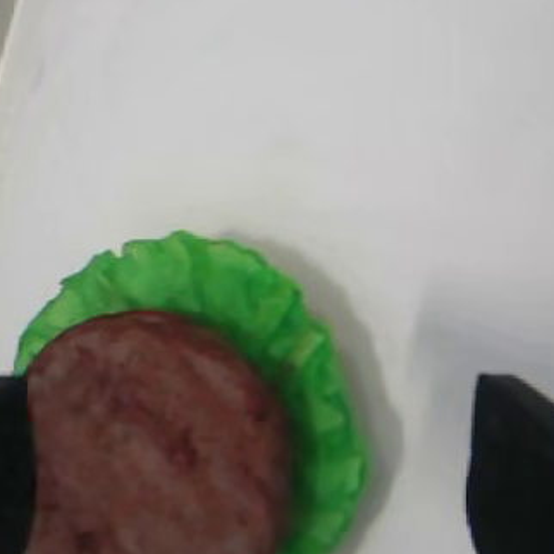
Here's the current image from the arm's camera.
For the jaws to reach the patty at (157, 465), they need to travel 2.3cm left, 6.0cm down and 7.6cm forward.
